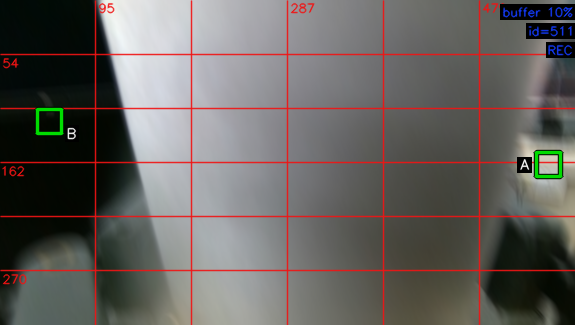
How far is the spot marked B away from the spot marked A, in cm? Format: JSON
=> {"answer_cm": 181.9}
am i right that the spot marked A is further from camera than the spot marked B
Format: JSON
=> {"answer": true}
